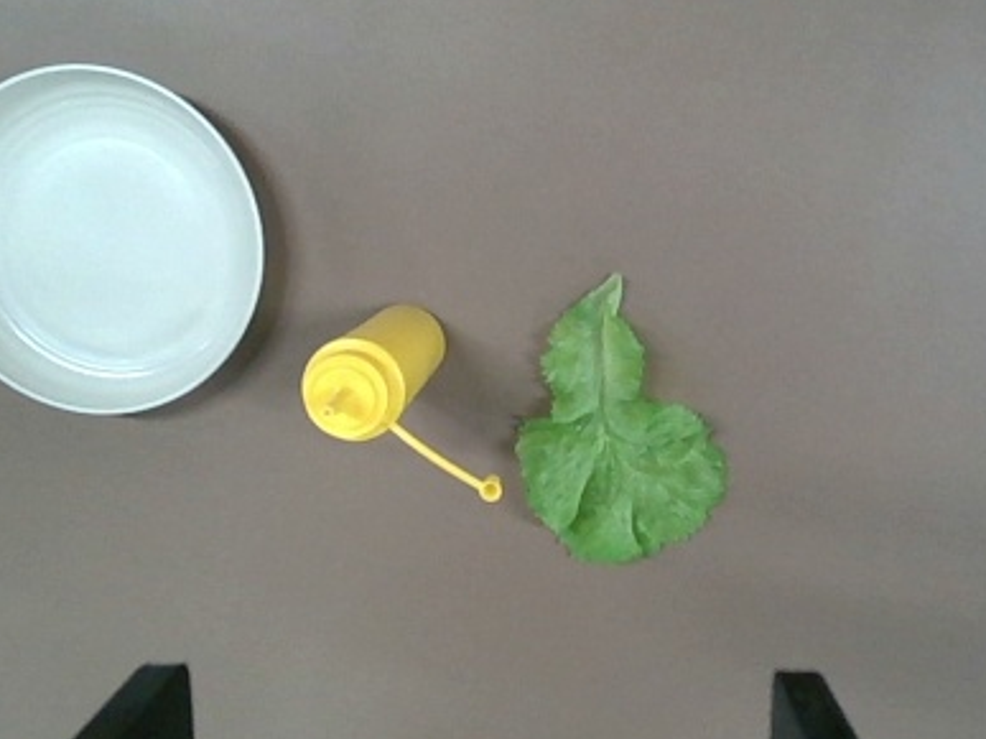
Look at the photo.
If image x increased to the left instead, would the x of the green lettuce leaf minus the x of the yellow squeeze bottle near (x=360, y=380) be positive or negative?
negative

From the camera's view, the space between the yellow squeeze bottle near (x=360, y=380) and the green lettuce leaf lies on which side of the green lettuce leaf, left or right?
left

